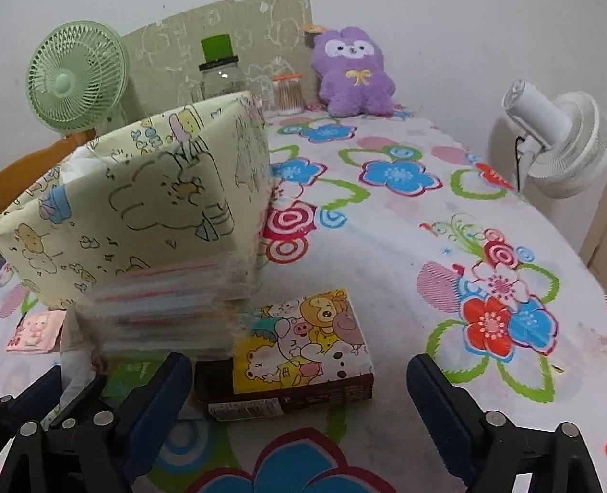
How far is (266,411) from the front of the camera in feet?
0.35

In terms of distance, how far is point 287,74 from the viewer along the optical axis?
555mm

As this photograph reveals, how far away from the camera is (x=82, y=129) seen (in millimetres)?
391

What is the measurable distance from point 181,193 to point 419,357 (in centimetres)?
12.1

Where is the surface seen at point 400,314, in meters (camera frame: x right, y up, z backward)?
(0.052, -0.035, -0.148)

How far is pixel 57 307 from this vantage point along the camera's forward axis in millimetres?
172

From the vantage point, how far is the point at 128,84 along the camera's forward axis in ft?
1.71

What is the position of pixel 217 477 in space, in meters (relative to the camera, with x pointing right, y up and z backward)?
(-0.036, -0.095, -0.091)

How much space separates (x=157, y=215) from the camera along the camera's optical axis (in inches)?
5.10

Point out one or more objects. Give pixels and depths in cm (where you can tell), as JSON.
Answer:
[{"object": "white fan", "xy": [558, 139]}, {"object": "purple plush", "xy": [354, 75], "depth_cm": 44.4}, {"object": "flower-print tablecloth", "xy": [406, 254], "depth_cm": 18.4}]

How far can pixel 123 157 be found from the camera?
0.816ft

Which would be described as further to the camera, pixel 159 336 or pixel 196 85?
pixel 196 85

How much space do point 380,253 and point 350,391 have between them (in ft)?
0.33

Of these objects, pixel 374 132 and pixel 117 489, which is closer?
pixel 117 489

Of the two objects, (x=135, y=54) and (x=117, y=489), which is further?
(x=135, y=54)

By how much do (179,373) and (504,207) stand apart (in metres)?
0.27

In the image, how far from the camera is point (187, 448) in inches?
4.03

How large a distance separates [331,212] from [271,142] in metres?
0.22
